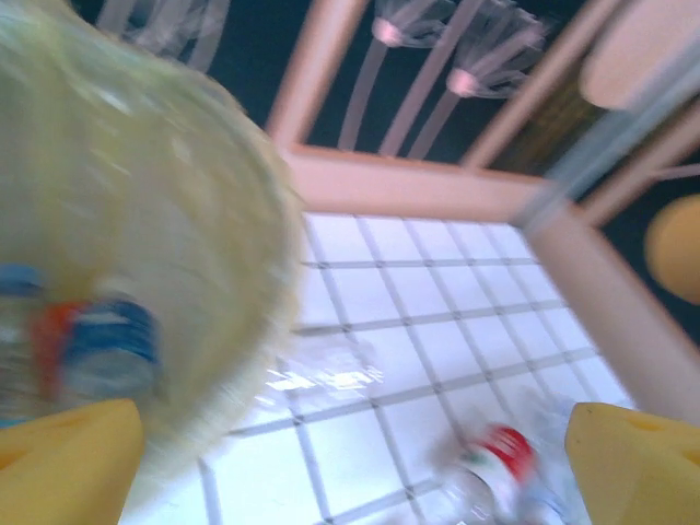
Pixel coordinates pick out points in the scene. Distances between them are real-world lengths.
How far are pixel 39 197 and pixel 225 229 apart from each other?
14.4 cm

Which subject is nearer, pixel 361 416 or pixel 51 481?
pixel 51 481

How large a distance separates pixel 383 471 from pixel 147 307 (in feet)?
0.982

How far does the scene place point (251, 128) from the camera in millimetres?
254

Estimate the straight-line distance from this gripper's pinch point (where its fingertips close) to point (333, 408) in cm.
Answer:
40.6

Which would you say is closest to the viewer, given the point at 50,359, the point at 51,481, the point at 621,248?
the point at 51,481

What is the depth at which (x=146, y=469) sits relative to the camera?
0.136 meters

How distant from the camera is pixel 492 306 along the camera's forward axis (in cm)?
71.7

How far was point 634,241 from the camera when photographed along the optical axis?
0.772 meters

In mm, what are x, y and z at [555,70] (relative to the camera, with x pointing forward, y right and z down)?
(616, 297, -279)

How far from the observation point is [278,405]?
17.91 inches

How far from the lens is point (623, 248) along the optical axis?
0.787 meters

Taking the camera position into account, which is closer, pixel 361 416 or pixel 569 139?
pixel 361 416

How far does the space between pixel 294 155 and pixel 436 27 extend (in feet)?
0.747

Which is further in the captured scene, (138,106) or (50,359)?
(50,359)

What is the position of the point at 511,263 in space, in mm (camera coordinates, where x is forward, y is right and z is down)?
(825, 312, -4)

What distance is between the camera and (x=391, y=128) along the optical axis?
0.595m

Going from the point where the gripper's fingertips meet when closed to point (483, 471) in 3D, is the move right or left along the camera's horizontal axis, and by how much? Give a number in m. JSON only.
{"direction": "right", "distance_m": 0.138}

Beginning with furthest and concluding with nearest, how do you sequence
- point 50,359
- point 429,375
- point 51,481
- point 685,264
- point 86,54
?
point 685,264 > point 429,375 > point 50,359 > point 86,54 > point 51,481

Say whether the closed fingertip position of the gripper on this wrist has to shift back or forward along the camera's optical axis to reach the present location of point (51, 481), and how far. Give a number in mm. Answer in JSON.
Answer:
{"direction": "back", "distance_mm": 26}

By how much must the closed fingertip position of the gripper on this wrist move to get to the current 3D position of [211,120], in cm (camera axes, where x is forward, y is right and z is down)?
(15.5, -8.0, -11.7)

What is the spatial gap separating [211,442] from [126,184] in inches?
7.82

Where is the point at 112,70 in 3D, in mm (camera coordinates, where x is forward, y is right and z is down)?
(244, -134, -111)

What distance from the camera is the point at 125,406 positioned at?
8.8cm

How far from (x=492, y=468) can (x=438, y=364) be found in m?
0.162

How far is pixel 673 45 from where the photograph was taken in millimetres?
662

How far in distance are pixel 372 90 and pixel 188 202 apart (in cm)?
34.4
